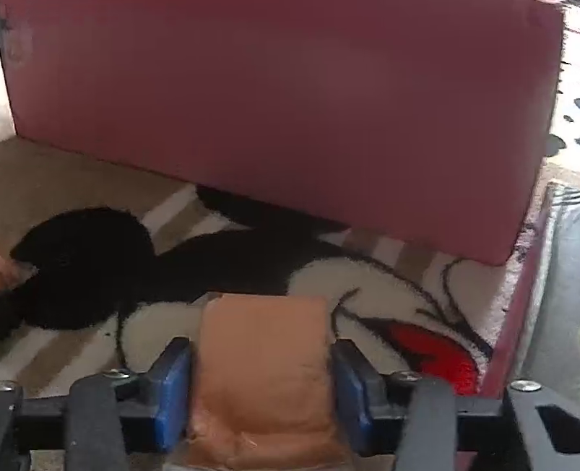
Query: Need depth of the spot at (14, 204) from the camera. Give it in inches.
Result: approximately 9.0 in
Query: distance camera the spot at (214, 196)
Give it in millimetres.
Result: approximately 240 mm
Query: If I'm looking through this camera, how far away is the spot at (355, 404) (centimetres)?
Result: approximately 9.7 cm
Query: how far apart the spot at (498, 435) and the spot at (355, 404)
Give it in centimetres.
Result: approximately 2.7 cm
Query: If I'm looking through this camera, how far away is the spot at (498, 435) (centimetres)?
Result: approximately 8.3 cm
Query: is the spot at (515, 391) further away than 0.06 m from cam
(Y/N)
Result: Y
